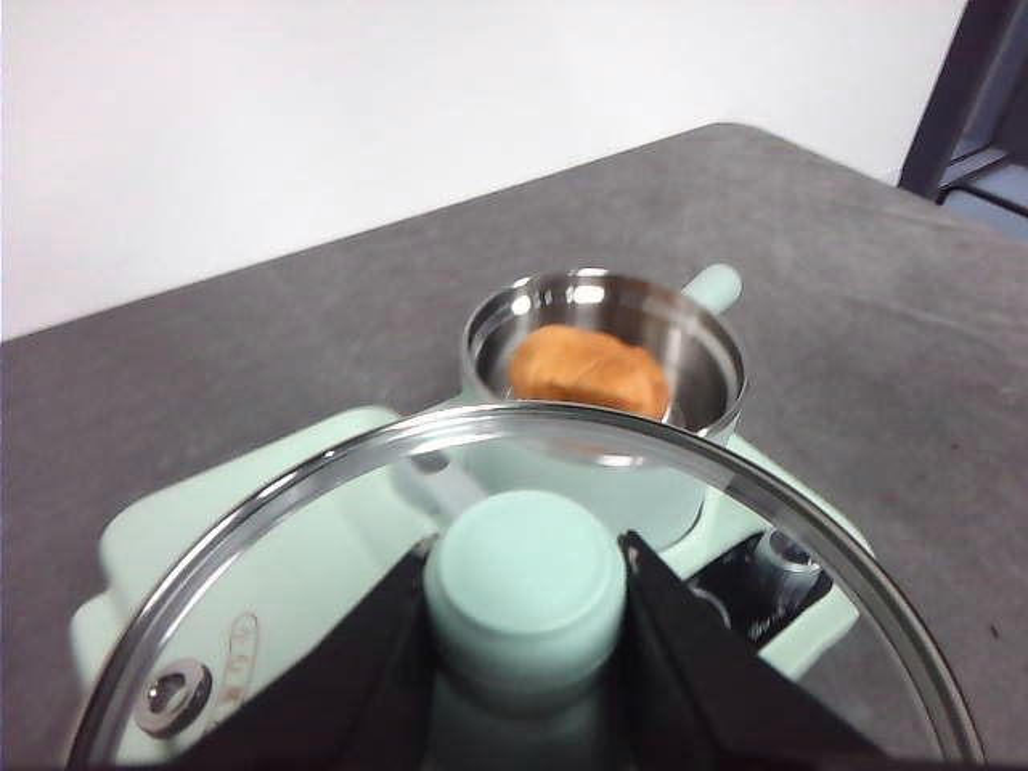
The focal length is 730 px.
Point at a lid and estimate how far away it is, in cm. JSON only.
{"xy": [791, 577], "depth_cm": 39.7}
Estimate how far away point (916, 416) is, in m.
0.586
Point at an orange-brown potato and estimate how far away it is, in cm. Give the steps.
Pixel: (566, 362)
Endpoints: (512, 356), (665, 380)
Size in pixels = √((665 - 512)² + (380 - 356)²) = 155 px
Actual size ≈ 8.7 cm
Distance = focal length × actual size / size in pixels = 730 × 8.7 / 155 = 41.0 cm
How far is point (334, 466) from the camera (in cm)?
17.6
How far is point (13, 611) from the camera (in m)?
0.418
